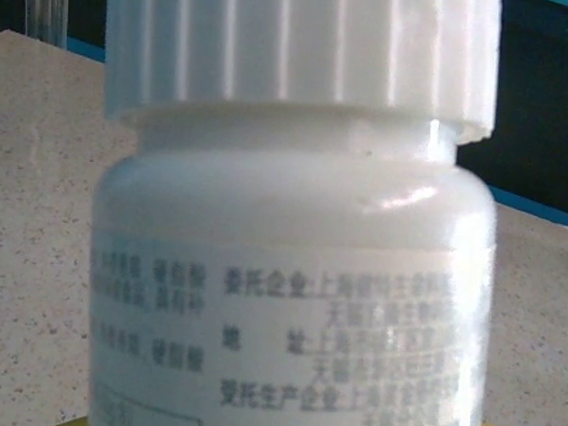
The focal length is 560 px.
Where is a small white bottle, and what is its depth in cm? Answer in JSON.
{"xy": [296, 236], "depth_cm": 4.9}
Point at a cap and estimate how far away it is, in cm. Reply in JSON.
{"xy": [314, 3], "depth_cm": 5.0}
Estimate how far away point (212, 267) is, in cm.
5.1
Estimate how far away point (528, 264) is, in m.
0.512
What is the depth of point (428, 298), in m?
0.053
